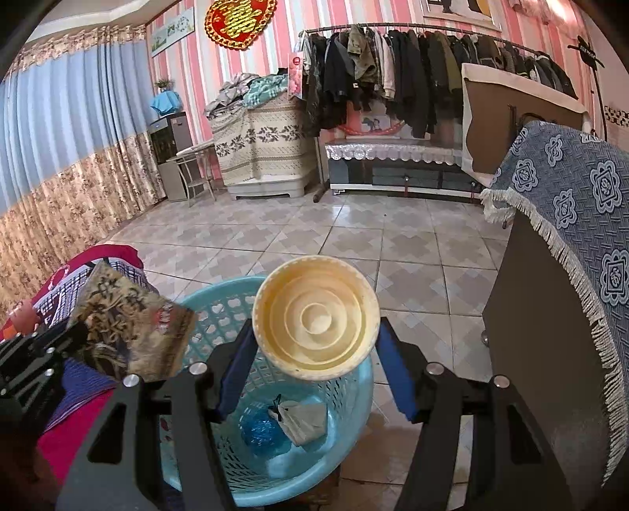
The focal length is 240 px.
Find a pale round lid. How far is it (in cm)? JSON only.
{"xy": [315, 309], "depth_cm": 12.4}
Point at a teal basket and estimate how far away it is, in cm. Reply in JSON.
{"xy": [309, 460], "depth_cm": 26.4}
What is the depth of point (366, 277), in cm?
102.3
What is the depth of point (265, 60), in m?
1.628
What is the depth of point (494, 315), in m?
0.566
